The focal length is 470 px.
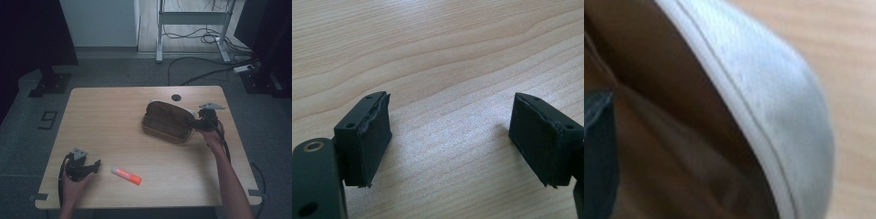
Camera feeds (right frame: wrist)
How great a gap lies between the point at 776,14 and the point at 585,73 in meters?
0.11

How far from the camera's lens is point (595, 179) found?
0.274 ft

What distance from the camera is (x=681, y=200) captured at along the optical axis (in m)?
0.18

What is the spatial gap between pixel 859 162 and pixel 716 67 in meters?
0.14

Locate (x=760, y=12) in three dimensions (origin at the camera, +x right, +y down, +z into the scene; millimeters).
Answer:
(17, -54, 258)

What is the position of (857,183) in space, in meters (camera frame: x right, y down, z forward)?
(0.052, 0.030, 0.192)

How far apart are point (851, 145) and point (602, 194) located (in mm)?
140

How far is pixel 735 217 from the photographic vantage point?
0.561 ft

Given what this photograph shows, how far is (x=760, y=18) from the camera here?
0.25 meters

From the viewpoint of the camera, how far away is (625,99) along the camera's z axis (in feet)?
0.66

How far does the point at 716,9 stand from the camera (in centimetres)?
8.1

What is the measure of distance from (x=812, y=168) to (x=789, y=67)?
21 mm

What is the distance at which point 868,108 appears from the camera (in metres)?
0.21

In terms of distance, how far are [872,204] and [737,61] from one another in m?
0.12

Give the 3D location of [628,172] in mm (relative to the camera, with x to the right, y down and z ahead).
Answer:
(-41, 25, 190)

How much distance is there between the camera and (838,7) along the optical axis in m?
0.26

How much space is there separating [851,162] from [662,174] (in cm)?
7.9

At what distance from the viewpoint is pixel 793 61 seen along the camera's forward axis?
0.09m
